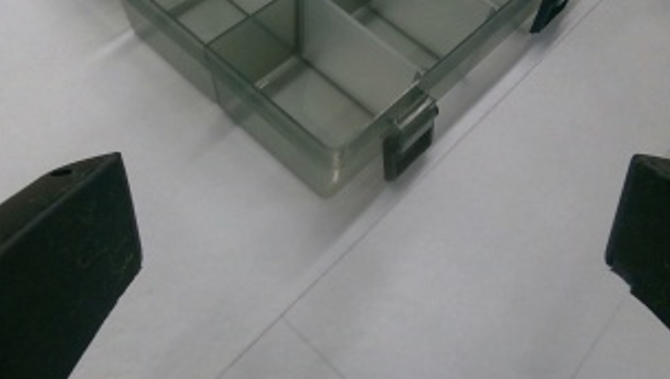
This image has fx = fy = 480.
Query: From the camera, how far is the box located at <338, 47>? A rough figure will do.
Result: Approximately 0.20 m.
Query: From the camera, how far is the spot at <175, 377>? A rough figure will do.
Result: Approximately 0.16 m.
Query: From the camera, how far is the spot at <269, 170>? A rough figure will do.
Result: Approximately 0.20 m.
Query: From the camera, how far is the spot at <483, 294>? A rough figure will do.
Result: Approximately 0.18 m.
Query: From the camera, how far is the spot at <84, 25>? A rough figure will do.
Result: Approximately 0.23 m.
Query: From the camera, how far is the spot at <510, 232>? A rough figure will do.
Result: Approximately 0.19 m.
